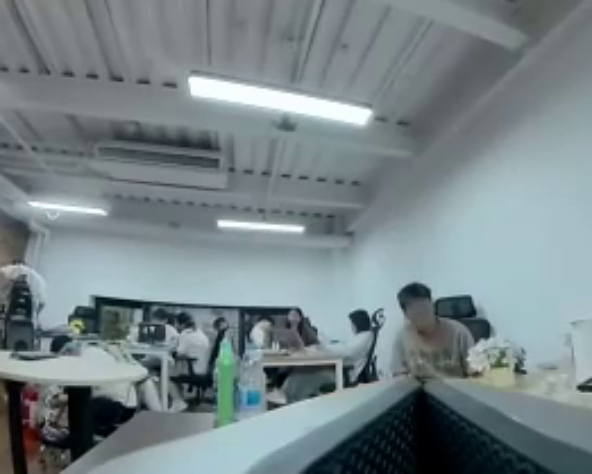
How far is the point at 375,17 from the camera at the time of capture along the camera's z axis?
2147 millimetres

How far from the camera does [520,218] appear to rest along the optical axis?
6.308 feet

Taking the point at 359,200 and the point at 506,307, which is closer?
the point at 506,307

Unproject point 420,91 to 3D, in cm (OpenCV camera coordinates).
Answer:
(110.5, -138.8, 290.7)

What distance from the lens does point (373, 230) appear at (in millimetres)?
4757

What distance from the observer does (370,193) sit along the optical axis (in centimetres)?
486.1

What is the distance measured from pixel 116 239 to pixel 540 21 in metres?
6.199

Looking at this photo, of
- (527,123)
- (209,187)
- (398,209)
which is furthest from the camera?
(209,187)

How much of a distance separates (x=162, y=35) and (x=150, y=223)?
10.962ft

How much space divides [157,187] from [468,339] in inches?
181.70

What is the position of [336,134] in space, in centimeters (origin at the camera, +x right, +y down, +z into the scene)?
(37.2, -101.9, 336.2)

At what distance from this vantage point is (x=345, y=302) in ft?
18.404

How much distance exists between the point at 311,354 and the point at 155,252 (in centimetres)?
335.3

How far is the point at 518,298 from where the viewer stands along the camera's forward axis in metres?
1.922

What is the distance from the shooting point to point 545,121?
1.676 m

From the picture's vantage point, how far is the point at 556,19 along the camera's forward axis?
1.407 m

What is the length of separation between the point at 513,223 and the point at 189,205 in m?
4.725

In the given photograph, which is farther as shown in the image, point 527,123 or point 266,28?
point 266,28

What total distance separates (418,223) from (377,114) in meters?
1.229

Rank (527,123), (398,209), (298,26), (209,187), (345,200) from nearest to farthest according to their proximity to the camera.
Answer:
1. (527,123)
2. (298,26)
3. (398,209)
4. (209,187)
5. (345,200)

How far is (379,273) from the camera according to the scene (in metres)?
4.430

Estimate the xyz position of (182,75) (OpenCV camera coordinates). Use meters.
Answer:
(-1.075, -1.385, 3.012)
